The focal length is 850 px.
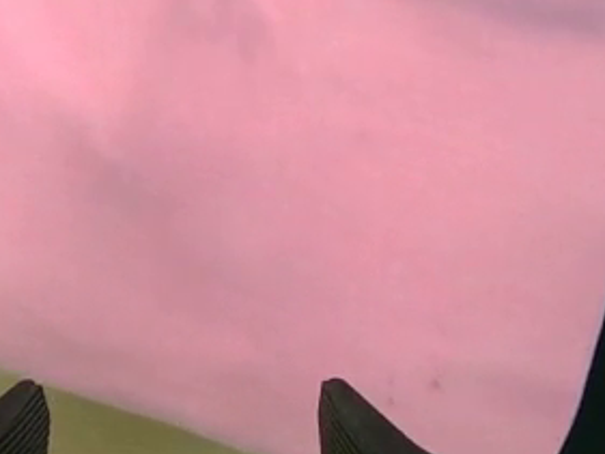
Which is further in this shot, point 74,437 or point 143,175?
point 74,437

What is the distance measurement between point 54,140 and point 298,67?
81 mm

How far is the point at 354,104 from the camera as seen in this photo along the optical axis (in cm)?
27.3

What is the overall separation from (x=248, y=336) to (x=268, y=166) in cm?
5.4

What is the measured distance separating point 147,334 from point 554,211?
0.13m

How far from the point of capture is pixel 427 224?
0.26 metres

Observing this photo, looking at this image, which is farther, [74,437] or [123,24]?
[74,437]

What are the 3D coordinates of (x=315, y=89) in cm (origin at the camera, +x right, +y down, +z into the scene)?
(0.3, -4.3, 27.4)

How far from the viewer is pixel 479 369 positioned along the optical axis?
0.845 ft

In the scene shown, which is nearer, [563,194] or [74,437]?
[563,194]

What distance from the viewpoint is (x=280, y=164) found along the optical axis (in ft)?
0.88

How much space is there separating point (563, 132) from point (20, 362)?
0.18m

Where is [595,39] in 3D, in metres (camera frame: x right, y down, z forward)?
(0.090, -0.057, 0.278)

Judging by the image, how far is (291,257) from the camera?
26.1 cm

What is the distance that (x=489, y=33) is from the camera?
27.9 cm

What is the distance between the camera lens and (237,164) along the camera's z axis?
0.880ft

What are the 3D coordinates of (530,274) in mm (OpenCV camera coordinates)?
(67, 14, 261)

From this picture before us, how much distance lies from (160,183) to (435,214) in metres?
0.09

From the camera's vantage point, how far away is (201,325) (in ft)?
0.83

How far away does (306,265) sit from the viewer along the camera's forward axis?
261mm

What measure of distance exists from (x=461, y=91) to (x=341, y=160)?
0.140 feet
